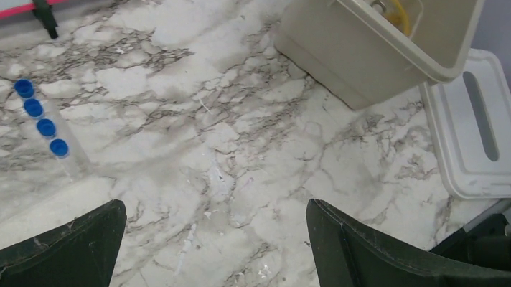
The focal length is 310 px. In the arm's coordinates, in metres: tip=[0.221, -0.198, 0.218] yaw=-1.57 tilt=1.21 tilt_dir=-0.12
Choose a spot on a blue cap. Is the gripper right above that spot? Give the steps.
Blue cap: at (23, 86)
Where the gripper would land: (163, 242)
Offset right in the image ~ -0.131 m
Offset up in the image ~ 0.111 m
Image right, in the arm's axes = (cos(yaw), sin(yaw)) = (cos(-1.57), sin(-1.57)) = (0.001, -1.000)
Image up, in the arm's axes = (-sin(yaw), cos(yaw)) = (1.000, 0.001)
Move = offset right * image right + offset up * image up = -0.131 * (0.001, -1.000) + 0.111 * (1.000, 0.001) = (0.111, 0.131) m
New position = tip + move = (0.221, -0.198) + (0.111, 0.131) = (0.332, -0.067) m
Distance to move = sqrt(0.111**2 + 0.131**2) = 0.172 m
Lined up (within 0.02 m)? 0.172 >= 0.02, so no
